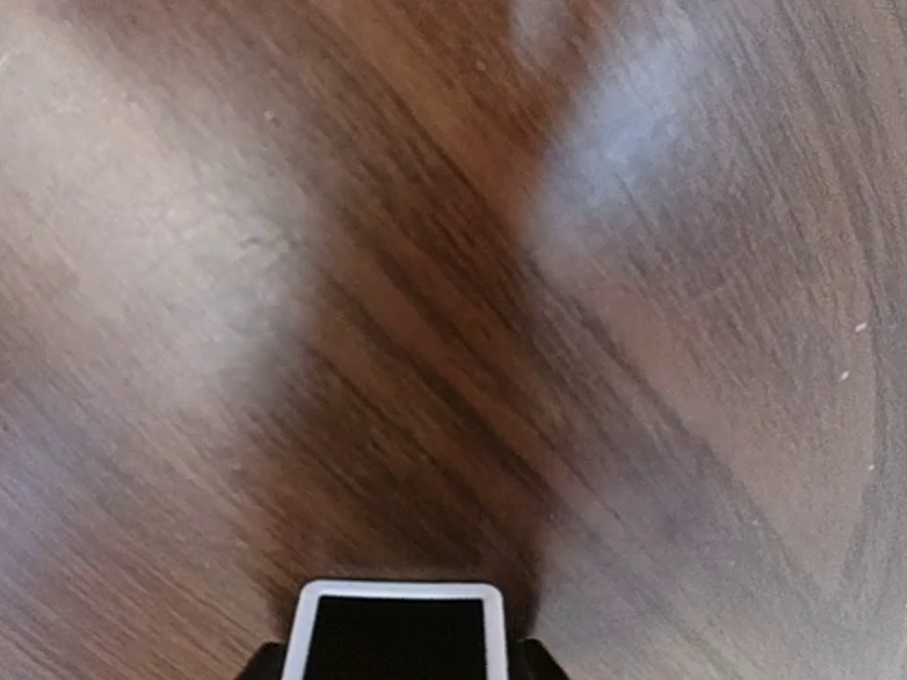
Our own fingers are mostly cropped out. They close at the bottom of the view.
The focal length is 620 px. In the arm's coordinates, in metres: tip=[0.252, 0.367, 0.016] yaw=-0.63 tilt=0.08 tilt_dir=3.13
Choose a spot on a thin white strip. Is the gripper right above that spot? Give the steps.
Thin white strip: at (318, 590)
Where the gripper would land: (401, 650)
Offset right in the image ≈ -0.012 m
Offset up in the image ≈ 0.021 m
Image right, in the arm's axes = (cos(yaw), sin(yaw)) = (cos(-0.63), sin(-0.63)) = (0.808, -0.589)
Image up, in the arm's axes = (-sin(yaw), cos(yaw)) = (0.589, 0.808)
Move = offset right * image right + offset up * image up = -0.012 * (0.808, -0.589) + 0.021 * (0.589, 0.808) = (0.003, 0.024) m
New position = tip + move = (0.252, 0.367) + (0.003, 0.024) = (0.255, 0.391) m
Length of the move = sqrt(0.003^2 + 0.024^2) = 0.024 m
Lined up (within 0.02 m)? 0.024 >= 0.02, so no
